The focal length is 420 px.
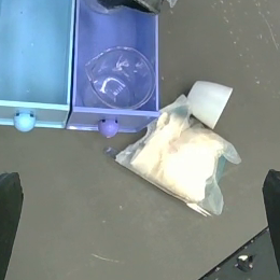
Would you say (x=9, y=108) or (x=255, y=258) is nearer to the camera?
(x=9, y=108)

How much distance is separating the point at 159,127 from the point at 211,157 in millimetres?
58

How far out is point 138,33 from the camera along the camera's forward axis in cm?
42.7

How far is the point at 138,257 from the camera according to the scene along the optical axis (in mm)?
409

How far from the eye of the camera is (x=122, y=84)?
42.8 centimetres

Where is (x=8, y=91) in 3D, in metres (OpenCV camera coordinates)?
(-0.127, -0.046, 0.403)

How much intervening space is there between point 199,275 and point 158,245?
0.168 feet

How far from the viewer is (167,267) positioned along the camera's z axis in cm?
41.4

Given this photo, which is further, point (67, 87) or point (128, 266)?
point (128, 266)

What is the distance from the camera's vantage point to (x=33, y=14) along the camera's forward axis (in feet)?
1.386

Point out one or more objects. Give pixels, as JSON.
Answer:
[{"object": "small beaker", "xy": [208, 100]}]

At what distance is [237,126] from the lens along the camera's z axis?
45.8 cm

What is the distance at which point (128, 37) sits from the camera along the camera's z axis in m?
0.440

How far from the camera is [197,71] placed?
459 millimetres

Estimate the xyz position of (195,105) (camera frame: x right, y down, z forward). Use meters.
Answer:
(0.056, -0.035, 0.423)

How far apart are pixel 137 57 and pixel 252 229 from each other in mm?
213

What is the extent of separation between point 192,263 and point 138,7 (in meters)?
0.254
